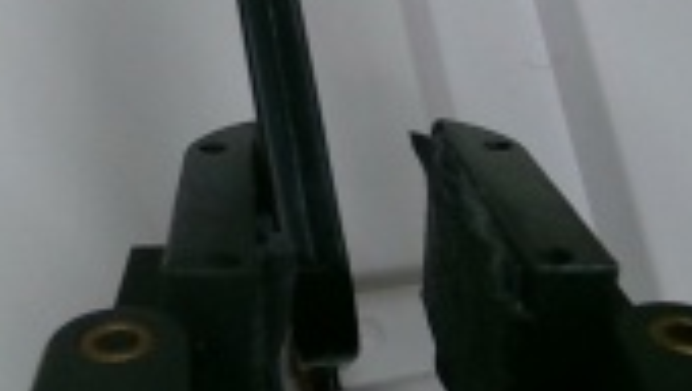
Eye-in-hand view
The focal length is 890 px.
Q: Hey, which is nearer the camera, pixel (95, 107) or pixel (539, 26)? Reply in plain English.
A: Out of pixel (95, 107) and pixel (539, 26), closest to the camera is pixel (95, 107).
Q: What's the distance to pixel (498, 10) from the camera position in m? A rough figure will do. Reply in plain English.
A: From the lens, pixel (498, 10) is about 0.19 meters away.
Q: What is the direct line distance between pixel (632, 38) and pixel (95, 107) in m? A rough figure will do. Reply in plain English.
A: Pixel (632, 38) and pixel (95, 107) are 0.11 meters apart.
Q: Depth estimate for pixel (547, 46), please. Report lengths in m. A rough figure will do. Reply in plain English.
A: The range from the camera to pixel (547, 46) is 0.19 meters.
Q: Quick sanity check: pixel (604, 177) more than 0.3 meters out from the camera? (yes/no)
A: no
Q: Depth estimate for pixel (632, 38), please. Report lengths in m. A rough figure will do. Reply in plain English.
A: The depth of pixel (632, 38) is 0.19 meters.
Q: how far away is pixel (413, 10) from the camera in this shot
Report lengths in m. A rough figure will do. Reply in plain English.
A: The scene depth at pixel (413, 10) is 0.18 meters.
Q: Find the real distance, not the image one, between pixel (547, 46) and pixel (604, 177). Report lengths in m. A rough figure will do. Reply in plain English.
A: The distance from pixel (547, 46) to pixel (604, 177) is 0.03 meters.
